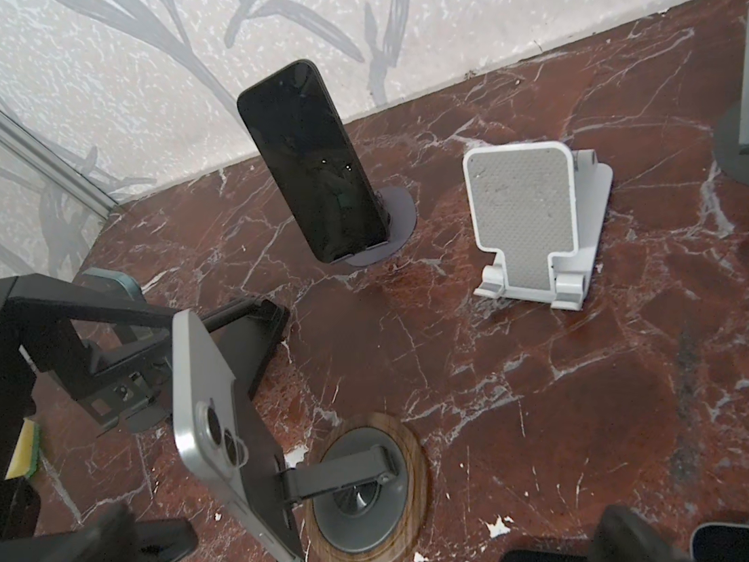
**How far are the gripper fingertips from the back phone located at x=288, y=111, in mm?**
Estimated at 300 mm.

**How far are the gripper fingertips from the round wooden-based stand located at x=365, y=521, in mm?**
Estimated at 217 mm.

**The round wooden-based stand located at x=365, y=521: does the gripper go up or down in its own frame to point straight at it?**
Move down.

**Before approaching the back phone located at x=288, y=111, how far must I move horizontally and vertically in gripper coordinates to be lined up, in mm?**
It's 49 mm to the left and 27 mm up.

